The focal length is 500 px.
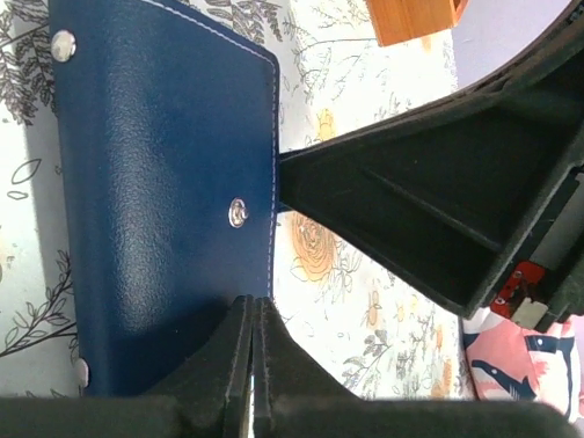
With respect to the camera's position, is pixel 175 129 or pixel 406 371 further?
pixel 406 371

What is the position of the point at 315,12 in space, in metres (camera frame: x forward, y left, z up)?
(0.254, -0.011, 0.103)

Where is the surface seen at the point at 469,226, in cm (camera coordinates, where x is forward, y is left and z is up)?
(15.0, -5.2, -0.2)

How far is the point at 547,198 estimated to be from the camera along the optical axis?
0.136 m

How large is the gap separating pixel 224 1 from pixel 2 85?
100 mm

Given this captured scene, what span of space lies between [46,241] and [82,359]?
2.9 cm

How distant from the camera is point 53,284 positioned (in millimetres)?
114

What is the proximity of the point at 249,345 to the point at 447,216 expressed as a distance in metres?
0.078

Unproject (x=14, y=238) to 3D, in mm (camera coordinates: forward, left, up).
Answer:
(107, 62, -4)

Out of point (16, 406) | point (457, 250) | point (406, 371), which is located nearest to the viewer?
point (16, 406)

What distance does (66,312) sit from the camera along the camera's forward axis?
4.57 inches

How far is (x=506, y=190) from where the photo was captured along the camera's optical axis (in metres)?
0.150

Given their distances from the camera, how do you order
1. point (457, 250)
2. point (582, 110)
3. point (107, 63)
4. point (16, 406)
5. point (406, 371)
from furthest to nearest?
point (406, 371), point (457, 250), point (582, 110), point (107, 63), point (16, 406)

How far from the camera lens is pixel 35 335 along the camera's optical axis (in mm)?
108

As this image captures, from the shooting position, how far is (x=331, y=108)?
0.855 ft

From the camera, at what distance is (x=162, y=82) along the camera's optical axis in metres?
0.119

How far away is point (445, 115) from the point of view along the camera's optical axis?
0.481 ft

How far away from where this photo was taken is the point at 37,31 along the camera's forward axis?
11.7cm

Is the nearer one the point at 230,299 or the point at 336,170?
the point at 230,299

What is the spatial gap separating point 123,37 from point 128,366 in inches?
2.92

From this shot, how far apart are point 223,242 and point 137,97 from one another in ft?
0.156

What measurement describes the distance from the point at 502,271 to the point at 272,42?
133 mm

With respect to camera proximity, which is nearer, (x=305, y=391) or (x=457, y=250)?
(x=305, y=391)
